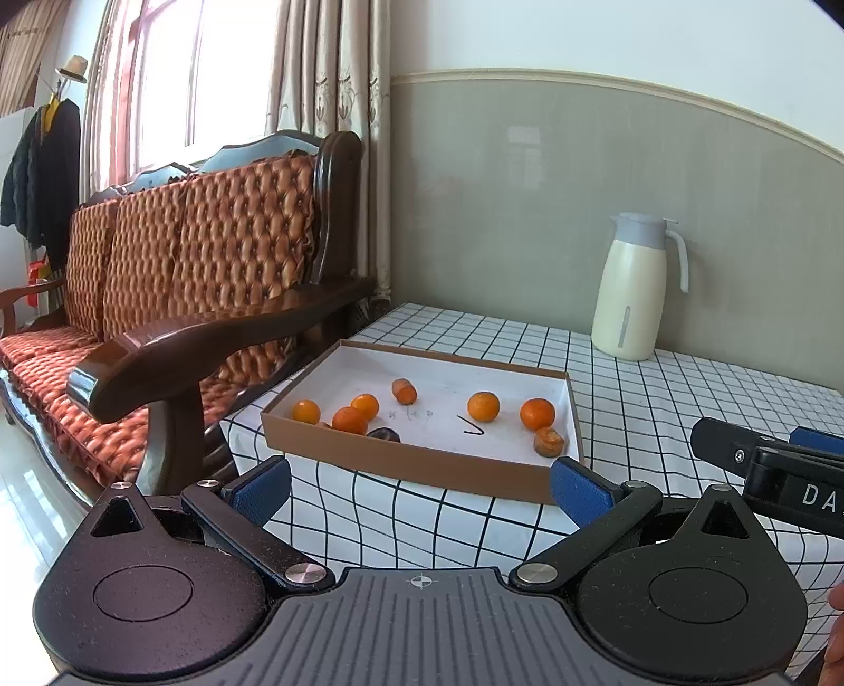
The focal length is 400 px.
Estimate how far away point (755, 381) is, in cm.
59.7
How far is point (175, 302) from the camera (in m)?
0.906
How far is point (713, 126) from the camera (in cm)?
53.3
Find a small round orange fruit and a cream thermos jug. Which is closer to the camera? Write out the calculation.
Small round orange fruit: at (485, 406), depth ≈ 46.3 cm
Cream thermos jug: at (631, 294), depth ≈ 62.3 cm
Depths: 46.3 < 62.3
Answer: small round orange fruit
